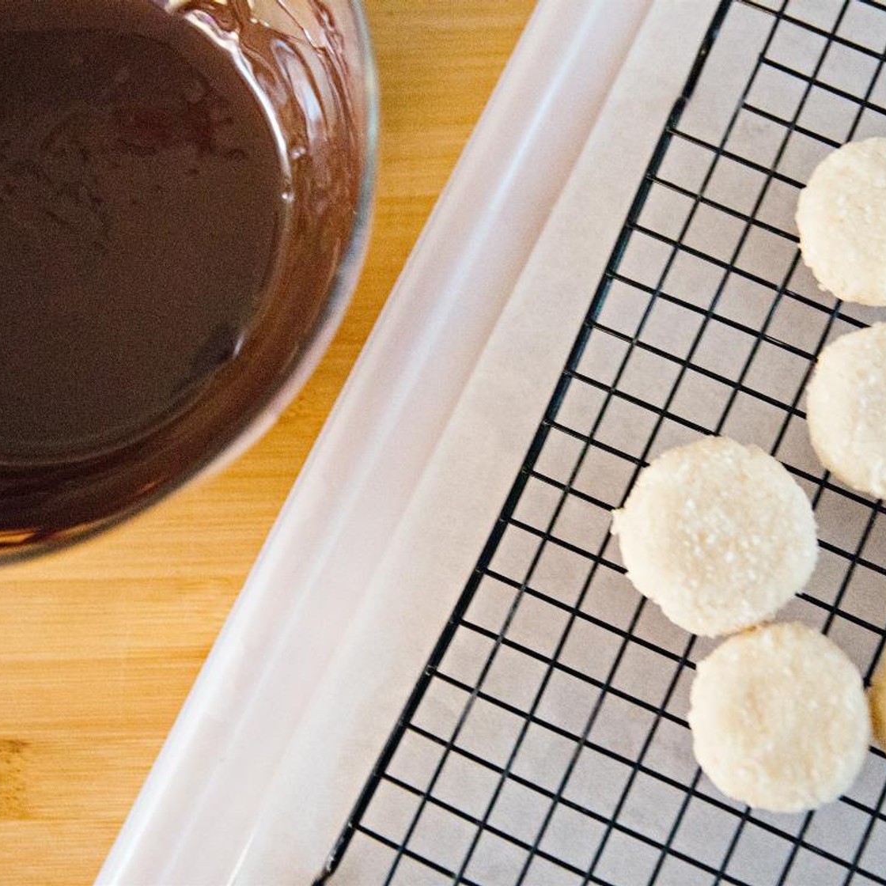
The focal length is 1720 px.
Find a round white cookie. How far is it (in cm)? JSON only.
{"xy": [716, 535], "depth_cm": 39.8}
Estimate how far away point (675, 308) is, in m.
0.432
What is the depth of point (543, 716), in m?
0.419
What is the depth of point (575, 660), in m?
0.421
